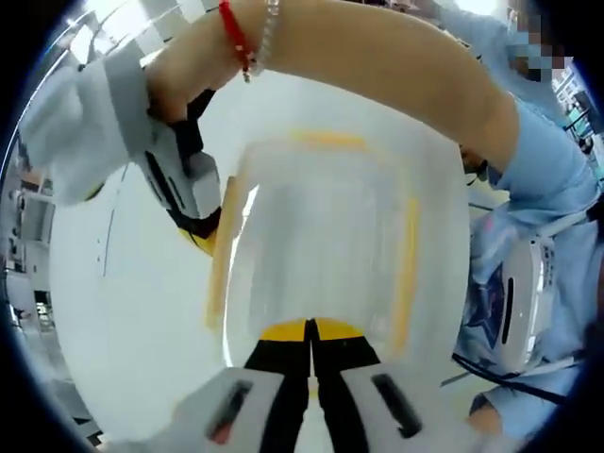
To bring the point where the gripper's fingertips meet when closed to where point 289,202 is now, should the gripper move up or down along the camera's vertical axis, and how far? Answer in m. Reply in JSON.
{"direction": "up", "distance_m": 0.075}

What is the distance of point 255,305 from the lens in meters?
0.192

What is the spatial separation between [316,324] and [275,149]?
0.199m

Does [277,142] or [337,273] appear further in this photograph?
[277,142]

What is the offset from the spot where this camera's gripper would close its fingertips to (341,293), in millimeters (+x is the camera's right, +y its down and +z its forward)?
(36, 18, 68)

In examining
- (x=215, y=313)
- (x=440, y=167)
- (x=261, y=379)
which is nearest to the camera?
(x=261, y=379)

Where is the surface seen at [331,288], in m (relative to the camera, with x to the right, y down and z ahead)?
(0.024, 0.064, 0.194)

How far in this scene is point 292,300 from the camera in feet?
0.632

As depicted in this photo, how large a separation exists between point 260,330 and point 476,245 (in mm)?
392

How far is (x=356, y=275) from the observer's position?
19.6cm

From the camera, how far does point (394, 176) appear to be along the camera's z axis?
21.6 cm

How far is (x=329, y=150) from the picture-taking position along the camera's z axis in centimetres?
22.4

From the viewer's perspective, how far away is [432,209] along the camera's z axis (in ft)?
0.677

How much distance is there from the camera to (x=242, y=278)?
198 mm

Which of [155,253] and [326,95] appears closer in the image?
[155,253]

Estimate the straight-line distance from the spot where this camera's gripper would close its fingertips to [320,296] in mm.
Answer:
73

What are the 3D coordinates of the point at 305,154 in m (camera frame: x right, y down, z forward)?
(-0.003, -0.083, 0.224)

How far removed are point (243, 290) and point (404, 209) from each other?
0.650 feet

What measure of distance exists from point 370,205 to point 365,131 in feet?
0.330

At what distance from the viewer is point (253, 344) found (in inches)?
7.23

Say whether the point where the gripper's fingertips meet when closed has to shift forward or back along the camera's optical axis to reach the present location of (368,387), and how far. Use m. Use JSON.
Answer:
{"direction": "back", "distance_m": 0.077}

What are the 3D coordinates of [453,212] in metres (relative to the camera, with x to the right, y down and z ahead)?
(0.185, -0.016, 0.205)

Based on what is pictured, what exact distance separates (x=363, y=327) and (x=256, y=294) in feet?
0.389

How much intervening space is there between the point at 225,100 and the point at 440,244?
36.6 cm

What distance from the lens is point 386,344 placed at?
0.586 feet

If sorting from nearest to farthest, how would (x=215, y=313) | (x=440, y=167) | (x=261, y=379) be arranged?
(x=261, y=379) < (x=215, y=313) < (x=440, y=167)

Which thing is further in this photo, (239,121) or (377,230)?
(239,121)
